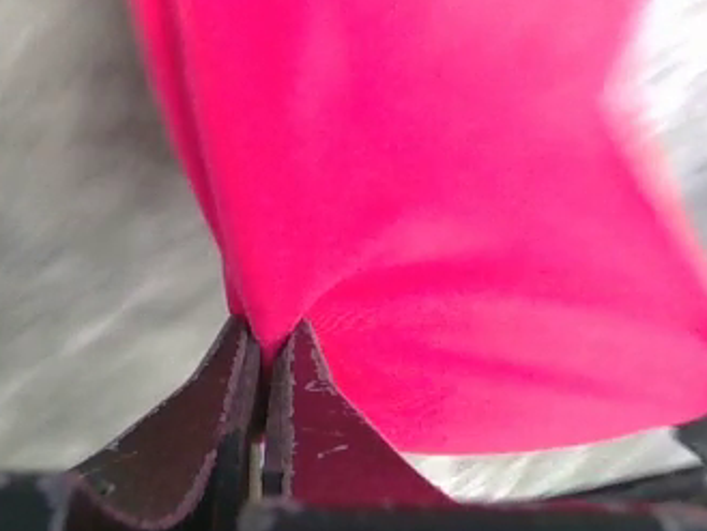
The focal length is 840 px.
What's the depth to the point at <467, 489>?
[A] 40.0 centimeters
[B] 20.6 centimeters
[A] 40.0 centimeters
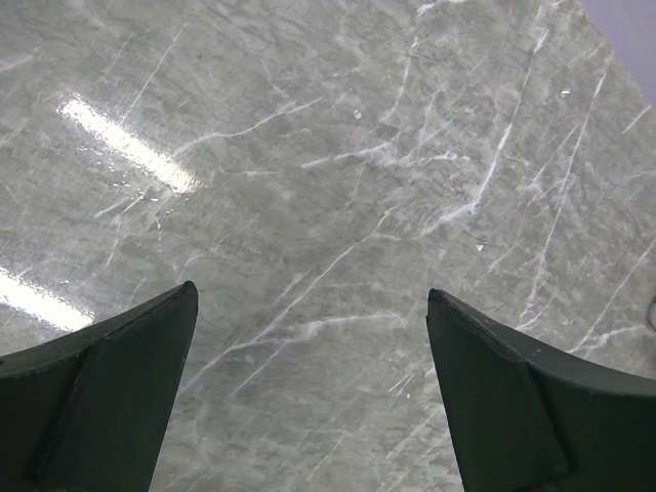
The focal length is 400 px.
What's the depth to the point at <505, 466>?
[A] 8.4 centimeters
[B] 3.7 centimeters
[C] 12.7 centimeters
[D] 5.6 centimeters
[A] 8.4 centimeters
